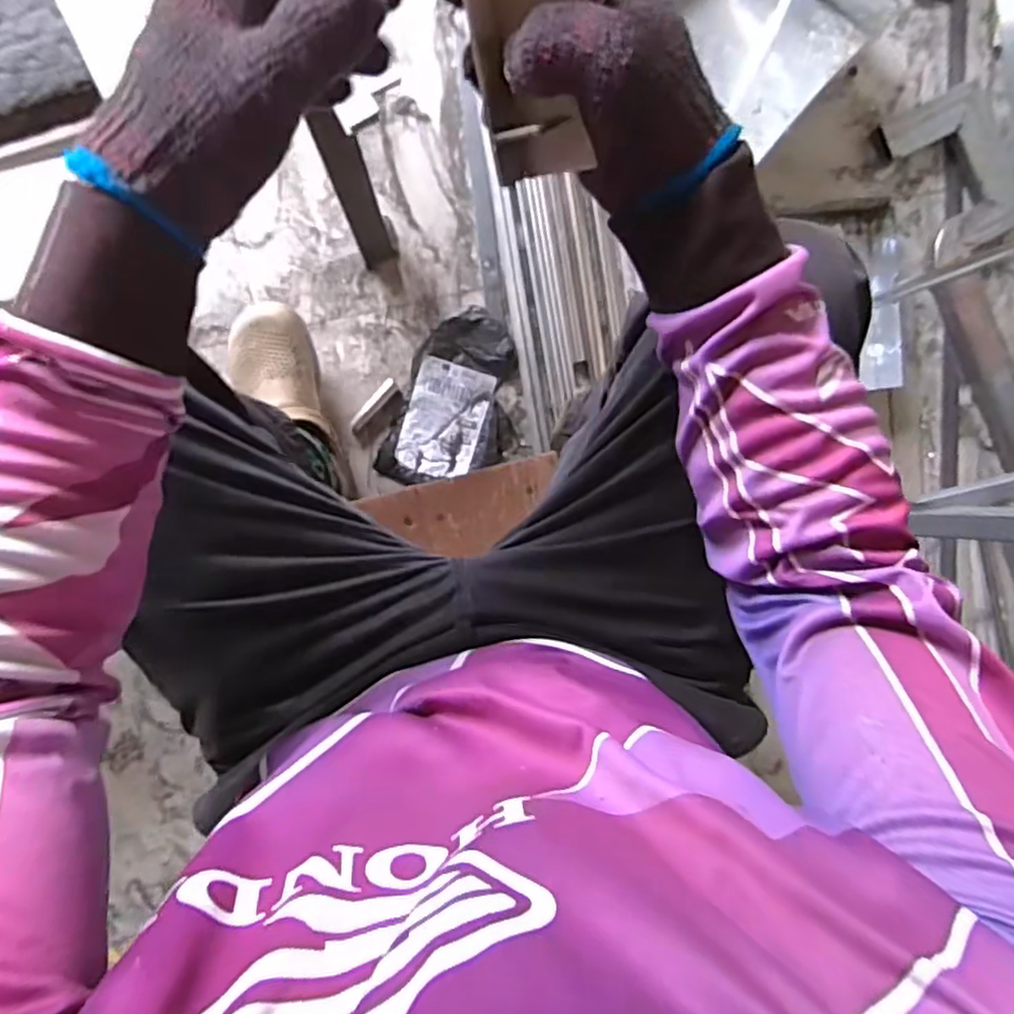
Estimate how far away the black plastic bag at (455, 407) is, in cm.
86.6
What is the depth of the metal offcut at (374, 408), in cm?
85.9
